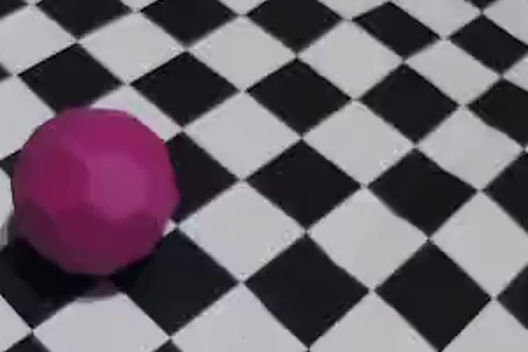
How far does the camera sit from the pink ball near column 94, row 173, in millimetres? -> 180 mm
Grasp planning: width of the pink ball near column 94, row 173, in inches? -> 1.2 in
